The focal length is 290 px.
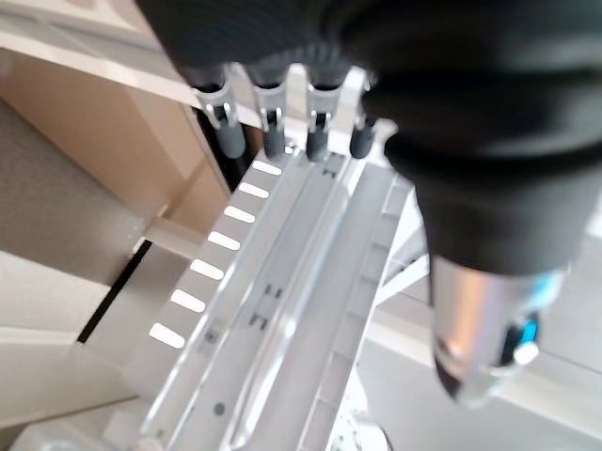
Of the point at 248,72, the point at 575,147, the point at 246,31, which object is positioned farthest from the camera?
the point at 248,72

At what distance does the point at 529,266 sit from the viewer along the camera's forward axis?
6.2cm

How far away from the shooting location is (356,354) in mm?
228

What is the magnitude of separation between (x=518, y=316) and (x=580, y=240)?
0.02 meters

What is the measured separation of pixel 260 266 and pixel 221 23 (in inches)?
8.32

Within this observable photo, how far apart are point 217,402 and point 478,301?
0.21 metres

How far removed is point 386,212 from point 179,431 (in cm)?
24.3

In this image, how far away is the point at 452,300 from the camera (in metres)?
0.08

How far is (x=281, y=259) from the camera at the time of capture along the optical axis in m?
0.27

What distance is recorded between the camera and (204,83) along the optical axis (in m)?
0.12

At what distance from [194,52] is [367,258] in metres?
0.21

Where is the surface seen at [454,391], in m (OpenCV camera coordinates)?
(0.050, 0.050, 0.100)

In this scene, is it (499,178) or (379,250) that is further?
(379,250)

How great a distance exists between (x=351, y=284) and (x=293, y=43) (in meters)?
0.21

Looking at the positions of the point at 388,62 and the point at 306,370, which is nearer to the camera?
the point at 388,62

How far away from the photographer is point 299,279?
25.5 centimetres

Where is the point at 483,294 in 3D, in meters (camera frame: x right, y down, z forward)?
(0.042, 0.012, 0.070)

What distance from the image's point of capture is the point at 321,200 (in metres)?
0.29

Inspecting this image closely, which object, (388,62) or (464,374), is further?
(464,374)

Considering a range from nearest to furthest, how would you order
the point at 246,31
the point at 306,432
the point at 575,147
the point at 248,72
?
1. the point at 575,147
2. the point at 246,31
3. the point at 248,72
4. the point at 306,432

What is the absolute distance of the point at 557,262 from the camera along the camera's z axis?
0.06 meters

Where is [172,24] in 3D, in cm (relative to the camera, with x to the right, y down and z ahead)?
(-3.4, -5.4, 7.4)

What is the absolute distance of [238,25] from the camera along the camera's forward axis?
0.227ft
